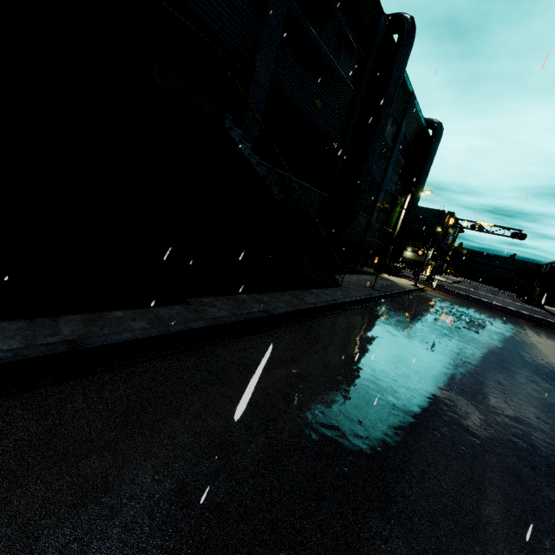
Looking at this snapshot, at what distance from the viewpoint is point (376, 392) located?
615 cm

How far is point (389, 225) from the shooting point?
28.5 m

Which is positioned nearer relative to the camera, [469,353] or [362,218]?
[469,353]

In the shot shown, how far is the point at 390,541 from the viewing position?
3072 mm

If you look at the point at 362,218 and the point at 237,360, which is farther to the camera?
the point at 362,218

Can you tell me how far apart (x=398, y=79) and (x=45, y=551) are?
852 inches

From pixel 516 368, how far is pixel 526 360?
2.60 m

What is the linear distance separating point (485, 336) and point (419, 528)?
15.0m

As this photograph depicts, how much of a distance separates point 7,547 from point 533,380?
1378cm

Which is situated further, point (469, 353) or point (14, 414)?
point (469, 353)

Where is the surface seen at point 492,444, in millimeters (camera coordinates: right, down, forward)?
(4192, 3247, 5398)

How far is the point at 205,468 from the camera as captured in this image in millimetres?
3328

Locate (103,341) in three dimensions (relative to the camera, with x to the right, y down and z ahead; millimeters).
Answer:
(-3001, 1100, 4789)

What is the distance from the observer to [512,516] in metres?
3.85

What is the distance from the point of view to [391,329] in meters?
11.5

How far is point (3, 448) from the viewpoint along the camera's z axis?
9.65 feet

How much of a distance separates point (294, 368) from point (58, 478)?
14.0 feet

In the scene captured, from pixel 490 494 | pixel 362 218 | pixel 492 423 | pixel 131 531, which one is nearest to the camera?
pixel 131 531

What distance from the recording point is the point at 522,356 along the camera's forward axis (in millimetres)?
12820

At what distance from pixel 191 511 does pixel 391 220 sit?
97.0 ft

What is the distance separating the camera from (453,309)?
21984 mm

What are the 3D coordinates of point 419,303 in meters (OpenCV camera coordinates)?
(10.36, 1.87, 20.28)

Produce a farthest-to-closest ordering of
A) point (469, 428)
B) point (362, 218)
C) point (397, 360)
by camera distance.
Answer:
point (362, 218), point (397, 360), point (469, 428)
